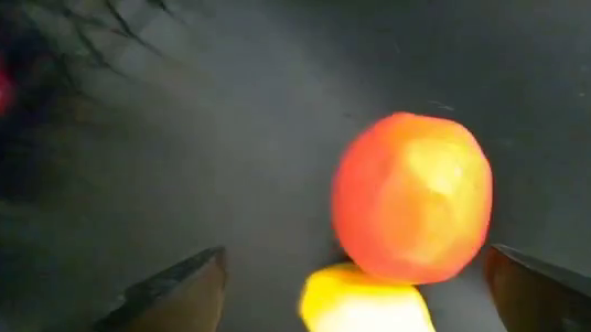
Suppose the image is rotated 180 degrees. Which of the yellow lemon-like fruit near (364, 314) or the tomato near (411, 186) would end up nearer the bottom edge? the tomato
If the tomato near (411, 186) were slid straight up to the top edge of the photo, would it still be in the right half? yes
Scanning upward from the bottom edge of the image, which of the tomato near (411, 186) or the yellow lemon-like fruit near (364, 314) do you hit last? the tomato
